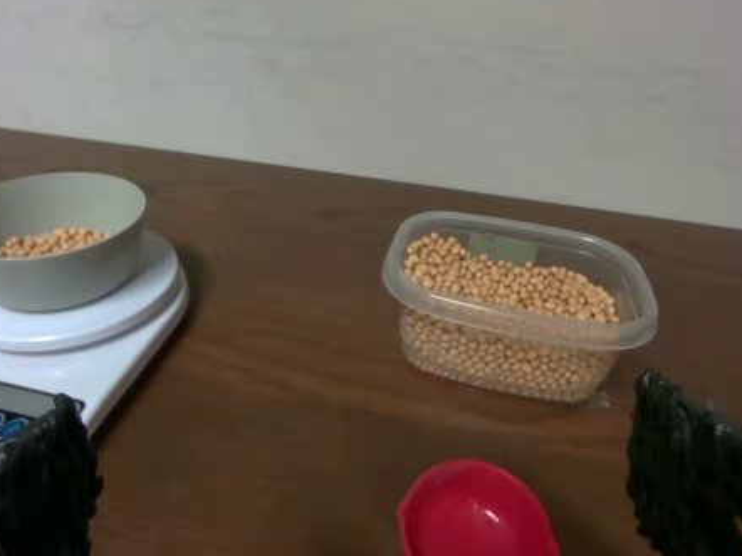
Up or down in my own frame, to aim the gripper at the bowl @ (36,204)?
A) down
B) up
A) down
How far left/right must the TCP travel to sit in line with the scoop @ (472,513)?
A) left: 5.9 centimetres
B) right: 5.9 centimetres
B) right: 5.9 centimetres
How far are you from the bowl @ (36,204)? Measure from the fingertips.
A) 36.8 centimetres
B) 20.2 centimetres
A) 36.8 centimetres
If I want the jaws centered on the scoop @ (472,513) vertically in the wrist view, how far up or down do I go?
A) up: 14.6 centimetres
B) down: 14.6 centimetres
B) down: 14.6 centimetres
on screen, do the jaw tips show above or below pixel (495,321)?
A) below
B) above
A) below
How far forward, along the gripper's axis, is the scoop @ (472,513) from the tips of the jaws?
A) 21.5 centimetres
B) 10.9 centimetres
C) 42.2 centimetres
B) 10.9 centimetres
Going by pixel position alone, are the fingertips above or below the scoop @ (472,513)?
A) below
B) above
B) above
